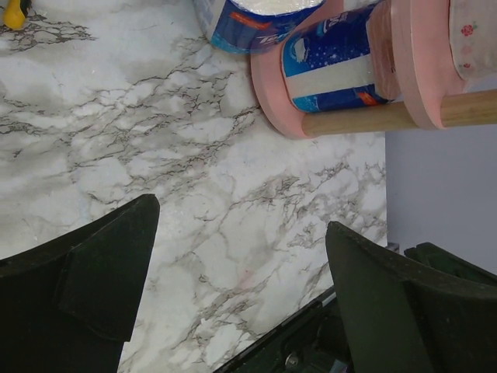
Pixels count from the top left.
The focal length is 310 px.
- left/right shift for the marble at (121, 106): 111 mm left
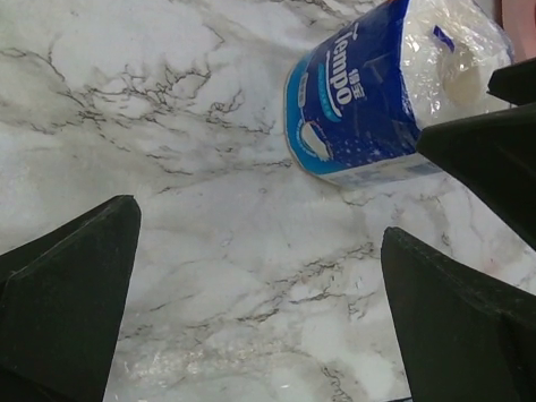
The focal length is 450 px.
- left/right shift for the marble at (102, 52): 93 mm left
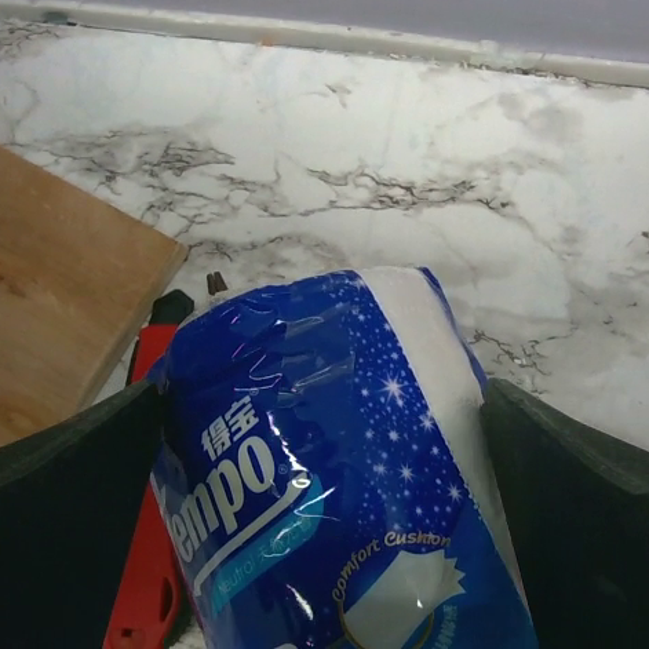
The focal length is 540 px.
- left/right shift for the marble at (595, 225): 127 mm right
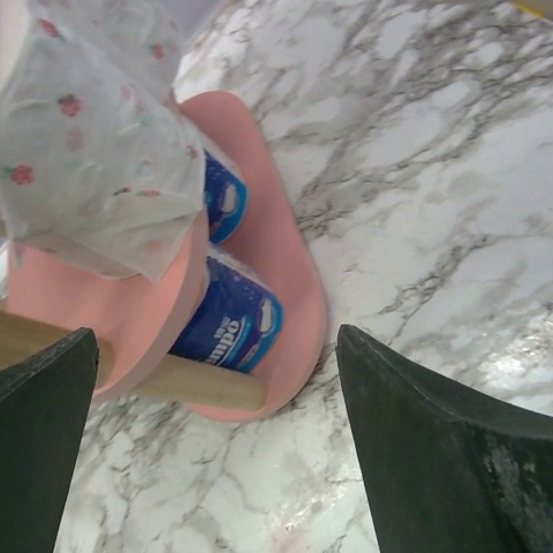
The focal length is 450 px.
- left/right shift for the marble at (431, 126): 185 mm right
